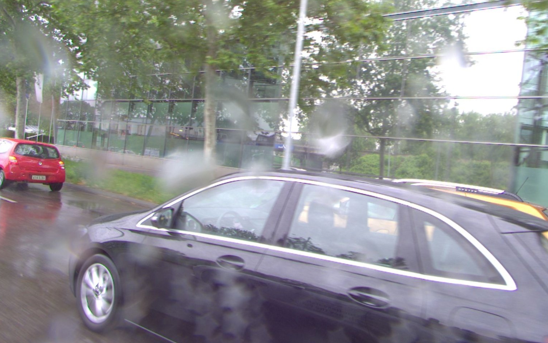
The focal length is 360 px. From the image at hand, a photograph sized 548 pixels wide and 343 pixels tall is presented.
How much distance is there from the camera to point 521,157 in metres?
14.4

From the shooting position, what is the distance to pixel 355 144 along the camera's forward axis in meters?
18.9

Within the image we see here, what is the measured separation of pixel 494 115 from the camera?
15115mm

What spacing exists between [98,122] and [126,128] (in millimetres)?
4344

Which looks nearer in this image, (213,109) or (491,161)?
(213,109)

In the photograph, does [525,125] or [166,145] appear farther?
[166,145]

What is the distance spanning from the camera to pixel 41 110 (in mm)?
59216

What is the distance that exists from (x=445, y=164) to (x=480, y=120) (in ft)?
7.88

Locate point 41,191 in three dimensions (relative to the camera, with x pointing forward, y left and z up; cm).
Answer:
(1122, 694, -58)

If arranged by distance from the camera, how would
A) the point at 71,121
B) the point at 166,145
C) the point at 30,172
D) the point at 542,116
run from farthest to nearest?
1. the point at 166,145
2. the point at 71,121
3. the point at 542,116
4. the point at 30,172

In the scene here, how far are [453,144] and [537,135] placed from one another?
3.25m

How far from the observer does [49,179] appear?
445 inches

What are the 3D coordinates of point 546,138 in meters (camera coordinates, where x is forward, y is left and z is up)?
(13.94, -11.25, 1.31)

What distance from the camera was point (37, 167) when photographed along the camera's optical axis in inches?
436

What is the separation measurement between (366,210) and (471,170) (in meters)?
15.8

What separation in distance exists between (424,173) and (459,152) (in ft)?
6.01

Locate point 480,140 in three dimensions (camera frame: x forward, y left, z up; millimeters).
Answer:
(15393, -9300, 1352)

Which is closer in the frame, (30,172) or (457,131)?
(30,172)

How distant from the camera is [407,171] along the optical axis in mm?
17217

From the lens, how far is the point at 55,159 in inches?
452

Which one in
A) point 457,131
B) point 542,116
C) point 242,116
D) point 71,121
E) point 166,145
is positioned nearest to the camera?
point 542,116

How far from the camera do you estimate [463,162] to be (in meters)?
15.7

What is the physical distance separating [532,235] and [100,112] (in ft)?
155
